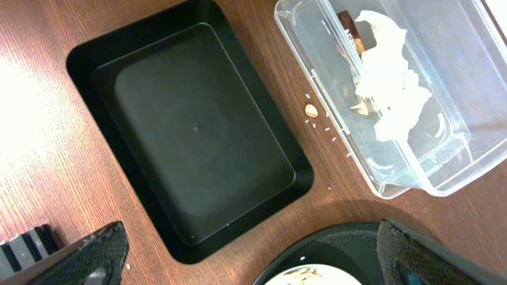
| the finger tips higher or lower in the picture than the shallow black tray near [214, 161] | Lower |
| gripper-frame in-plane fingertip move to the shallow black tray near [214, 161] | Left by 2.0 inches / down by 3.7 inches |
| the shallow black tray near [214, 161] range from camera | 13.0 inches |
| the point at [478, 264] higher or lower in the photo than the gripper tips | Lower |
